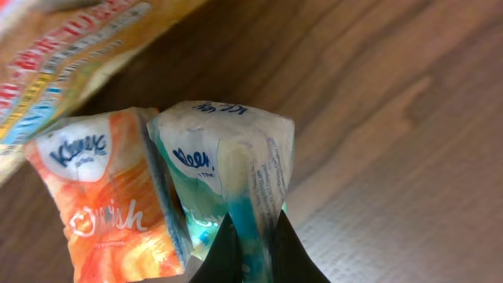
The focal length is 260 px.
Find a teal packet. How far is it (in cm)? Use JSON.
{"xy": [224, 142], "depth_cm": 7.7}
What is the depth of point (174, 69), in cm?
12.5
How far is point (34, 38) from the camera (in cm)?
7.5
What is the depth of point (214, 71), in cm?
12.6
